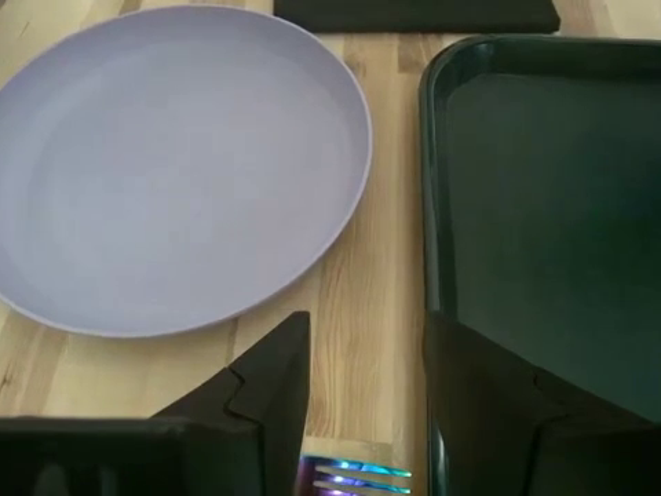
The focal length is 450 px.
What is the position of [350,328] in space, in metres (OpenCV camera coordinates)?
(0.011, 0.045, 0.248)

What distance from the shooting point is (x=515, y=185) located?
291 millimetres

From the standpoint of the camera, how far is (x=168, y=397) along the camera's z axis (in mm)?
230

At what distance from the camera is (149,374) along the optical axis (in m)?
0.235

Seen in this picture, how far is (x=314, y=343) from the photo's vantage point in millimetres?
244

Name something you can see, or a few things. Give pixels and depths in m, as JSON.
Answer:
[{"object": "dark green rimmed plastic tray", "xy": [598, 207], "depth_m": 0.283}]

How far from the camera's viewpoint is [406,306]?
25.5 cm

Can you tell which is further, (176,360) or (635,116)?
(635,116)

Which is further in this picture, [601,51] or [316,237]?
[601,51]

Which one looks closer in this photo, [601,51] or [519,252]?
[519,252]

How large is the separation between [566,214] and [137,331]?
0.855 feet

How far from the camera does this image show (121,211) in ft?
0.924

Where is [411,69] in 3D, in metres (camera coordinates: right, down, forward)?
(0.062, -0.137, 0.344)

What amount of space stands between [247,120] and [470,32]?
0.647ft

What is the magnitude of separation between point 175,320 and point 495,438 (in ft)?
0.694

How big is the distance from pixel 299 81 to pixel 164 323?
18.8 centimetres

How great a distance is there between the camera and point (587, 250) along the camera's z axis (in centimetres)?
26.9

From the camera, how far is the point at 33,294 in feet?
0.799
